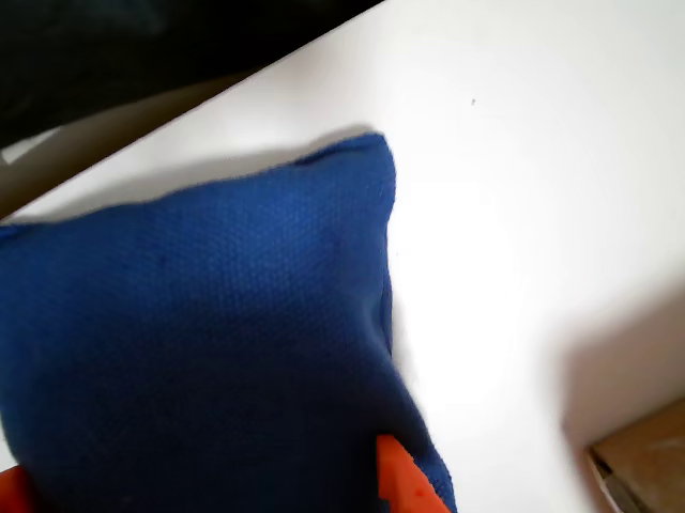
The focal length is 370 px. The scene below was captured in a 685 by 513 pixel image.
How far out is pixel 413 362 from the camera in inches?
3.71

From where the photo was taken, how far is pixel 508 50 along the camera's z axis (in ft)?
0.257

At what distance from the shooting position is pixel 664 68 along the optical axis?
79 mm

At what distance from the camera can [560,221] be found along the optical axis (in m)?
0.086

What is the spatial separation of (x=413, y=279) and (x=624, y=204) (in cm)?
5.1

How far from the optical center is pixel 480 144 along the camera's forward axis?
0.270ft

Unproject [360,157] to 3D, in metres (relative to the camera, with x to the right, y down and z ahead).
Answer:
(0.004, -0.022, 0.076)

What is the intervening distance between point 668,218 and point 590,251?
0.064ft

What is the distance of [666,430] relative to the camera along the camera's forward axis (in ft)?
0.291

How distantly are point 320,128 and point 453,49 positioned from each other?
0.032 meters

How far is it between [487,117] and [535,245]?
32 millimetres

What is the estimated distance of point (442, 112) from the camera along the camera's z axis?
8.1 cm

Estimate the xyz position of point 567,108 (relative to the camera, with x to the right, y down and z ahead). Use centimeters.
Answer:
(4.9, -3.4, 8.1)

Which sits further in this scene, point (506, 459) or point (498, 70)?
point (506, 459)

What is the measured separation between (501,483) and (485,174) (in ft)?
0.274

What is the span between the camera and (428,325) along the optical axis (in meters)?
0.092

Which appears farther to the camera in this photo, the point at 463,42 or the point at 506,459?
the point at 506,459

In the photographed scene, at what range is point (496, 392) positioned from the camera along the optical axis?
3.78 inches

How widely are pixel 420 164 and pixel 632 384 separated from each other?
0.261 feet

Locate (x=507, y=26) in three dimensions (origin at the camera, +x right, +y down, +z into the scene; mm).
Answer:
(35, -49, 77)
